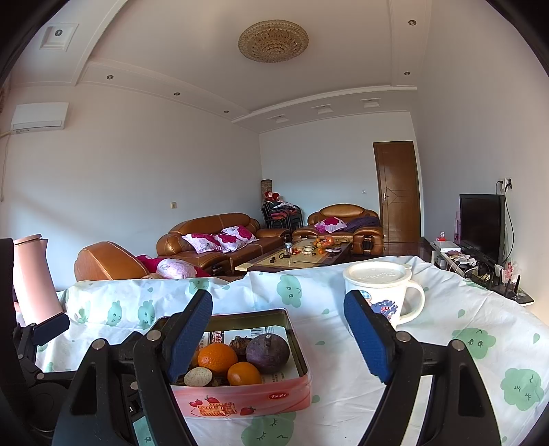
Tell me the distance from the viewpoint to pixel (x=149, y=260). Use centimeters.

142 centimeters

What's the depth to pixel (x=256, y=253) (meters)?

2.88 meters

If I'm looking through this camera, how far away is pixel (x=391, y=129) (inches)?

139 inches

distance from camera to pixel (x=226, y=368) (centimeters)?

19 centimeters

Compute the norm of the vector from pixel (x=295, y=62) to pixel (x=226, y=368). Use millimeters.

3210 millimeters

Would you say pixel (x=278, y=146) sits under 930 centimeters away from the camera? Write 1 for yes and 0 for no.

1

